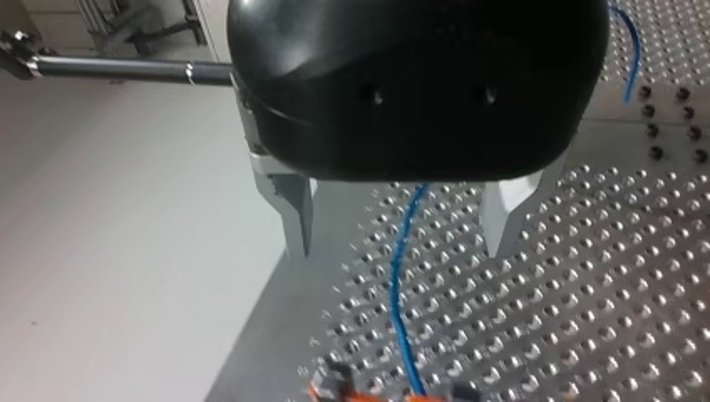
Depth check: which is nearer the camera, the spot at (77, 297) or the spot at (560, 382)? The spot at (560, 382).
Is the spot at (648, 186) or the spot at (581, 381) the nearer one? The spot at (581, 381).
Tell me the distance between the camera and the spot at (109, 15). 208.0 cm.
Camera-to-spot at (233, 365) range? 30.1 cm.
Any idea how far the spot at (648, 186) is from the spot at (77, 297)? 129.7 cm.
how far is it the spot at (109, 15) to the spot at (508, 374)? 228.8 cm.
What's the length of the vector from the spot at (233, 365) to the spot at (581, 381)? 19.5 cm.
